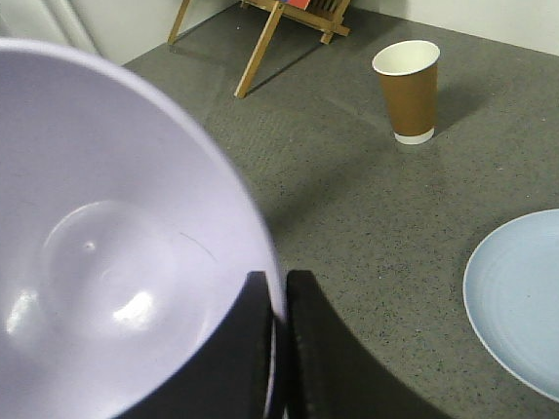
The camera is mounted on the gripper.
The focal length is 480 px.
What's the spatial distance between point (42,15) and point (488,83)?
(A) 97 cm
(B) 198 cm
(A)
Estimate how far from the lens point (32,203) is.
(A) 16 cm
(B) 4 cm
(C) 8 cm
(A)
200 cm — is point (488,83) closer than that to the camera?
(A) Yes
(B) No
(A)
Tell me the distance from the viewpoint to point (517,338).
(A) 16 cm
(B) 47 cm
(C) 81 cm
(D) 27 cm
(B)
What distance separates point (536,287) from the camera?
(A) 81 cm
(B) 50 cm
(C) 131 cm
(B)
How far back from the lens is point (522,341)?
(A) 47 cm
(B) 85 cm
(A)
